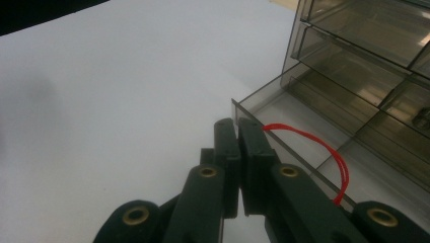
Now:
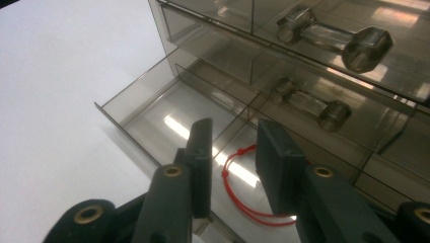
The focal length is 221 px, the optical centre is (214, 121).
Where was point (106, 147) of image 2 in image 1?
hidden
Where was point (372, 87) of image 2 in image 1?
out of view
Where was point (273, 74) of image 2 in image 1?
[415, 102]
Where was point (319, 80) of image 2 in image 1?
out of view
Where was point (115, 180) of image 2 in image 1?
hidden
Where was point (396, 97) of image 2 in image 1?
out of view
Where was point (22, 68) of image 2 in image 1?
[136, 57]
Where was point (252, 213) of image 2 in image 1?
hidden
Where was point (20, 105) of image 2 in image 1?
[140, 89]
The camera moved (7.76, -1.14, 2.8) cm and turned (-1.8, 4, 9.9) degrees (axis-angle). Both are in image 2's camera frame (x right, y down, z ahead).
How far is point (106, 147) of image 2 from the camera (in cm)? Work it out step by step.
Match in image 1: hidden, so can't triangulate
Depth ≈ 16.6 cm
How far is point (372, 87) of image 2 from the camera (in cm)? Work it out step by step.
Match in image 1: out of view, so can't triangulate
Depth ≈ 7.8 cm
